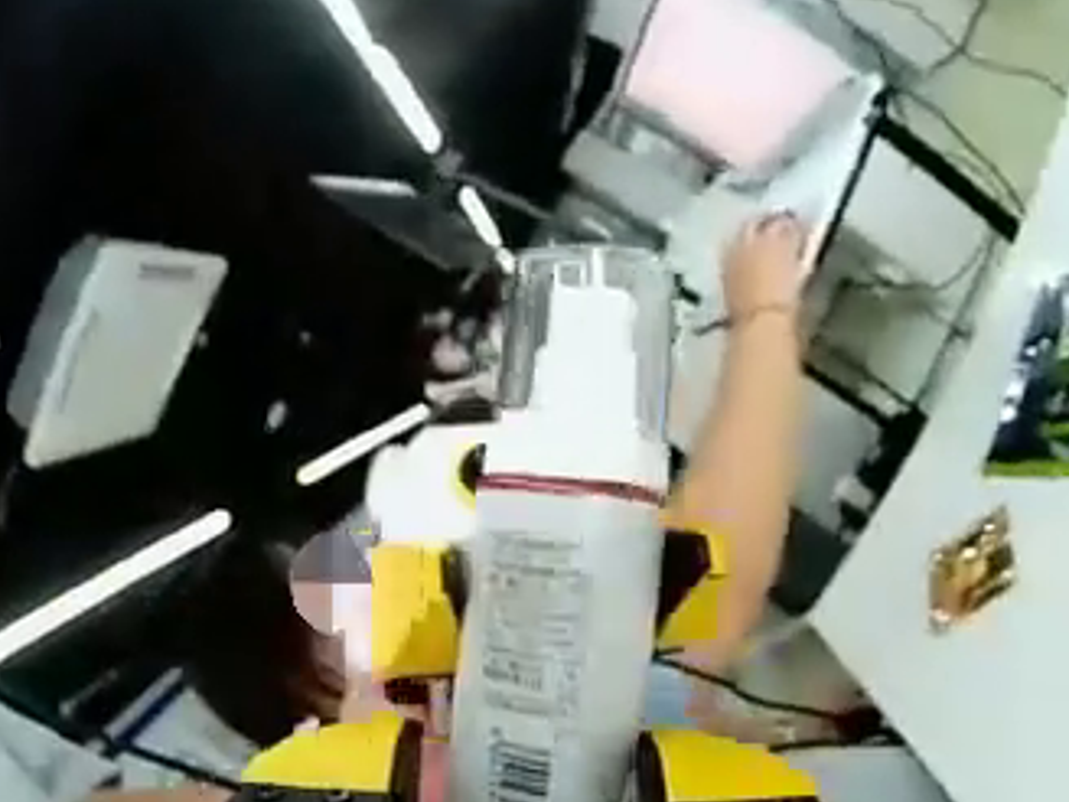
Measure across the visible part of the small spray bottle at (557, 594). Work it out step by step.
Physical span ≈ 2.8 cm
Edges: (470, 585), (651, 604)
Span in pixels = √((651 − 470)² + (604 − 585)²) = 182 px
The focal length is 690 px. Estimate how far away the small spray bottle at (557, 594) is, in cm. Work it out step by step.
Depth = focal length × physical span ÷ span in pixels = 690 × 2.8 ÷ 182 = 10.6 cm
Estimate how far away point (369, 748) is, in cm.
9.0
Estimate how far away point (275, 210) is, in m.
3.319
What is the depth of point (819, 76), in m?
0.581
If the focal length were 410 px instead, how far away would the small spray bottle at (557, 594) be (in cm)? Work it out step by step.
Depth = focal length × physical span ÷ span in pixels = 410 × 2.8 ÷ 182 = 6.3 cm
